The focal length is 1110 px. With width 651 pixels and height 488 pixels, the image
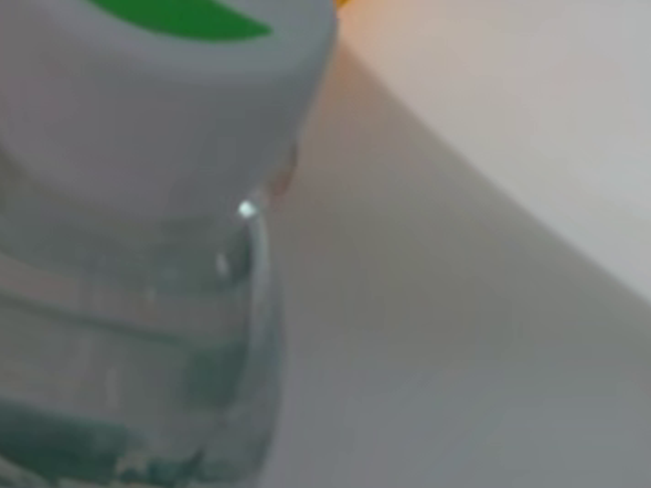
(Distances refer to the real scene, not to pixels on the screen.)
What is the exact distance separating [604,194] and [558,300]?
0.065m

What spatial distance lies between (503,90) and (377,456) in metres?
0.187

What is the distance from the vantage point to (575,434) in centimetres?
32.2

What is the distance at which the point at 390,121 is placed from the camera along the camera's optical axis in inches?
15.43

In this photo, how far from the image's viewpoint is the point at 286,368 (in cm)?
30.2

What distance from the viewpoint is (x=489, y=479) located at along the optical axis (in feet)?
0.985

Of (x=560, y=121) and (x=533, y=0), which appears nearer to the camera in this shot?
(x=560, y=121)

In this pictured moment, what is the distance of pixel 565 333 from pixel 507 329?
21mm

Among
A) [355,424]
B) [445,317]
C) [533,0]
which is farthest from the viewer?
[533,0]

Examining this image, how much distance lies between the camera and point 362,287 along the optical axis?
33.2 cm

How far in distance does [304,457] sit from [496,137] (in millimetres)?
168

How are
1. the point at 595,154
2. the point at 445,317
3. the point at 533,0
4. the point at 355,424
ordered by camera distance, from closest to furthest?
1. the point at 355,424
2. the point at 445,317
3. the point at 595,154
4. the point at 533,0

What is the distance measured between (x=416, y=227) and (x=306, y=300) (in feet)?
0.181

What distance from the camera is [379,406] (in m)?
0.305

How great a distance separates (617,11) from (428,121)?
15.5cm

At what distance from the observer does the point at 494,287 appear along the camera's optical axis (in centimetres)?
35.2

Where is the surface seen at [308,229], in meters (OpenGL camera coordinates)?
(-0.005, 0.004, -0.341)

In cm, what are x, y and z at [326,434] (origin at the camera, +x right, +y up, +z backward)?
(0.0, -5.0, -29.2)

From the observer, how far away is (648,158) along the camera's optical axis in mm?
432

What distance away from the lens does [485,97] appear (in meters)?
0.422

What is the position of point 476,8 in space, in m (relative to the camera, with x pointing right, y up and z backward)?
(0.063, 0.099, -0.464)

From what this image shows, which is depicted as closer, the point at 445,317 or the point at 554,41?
the point at 445,317
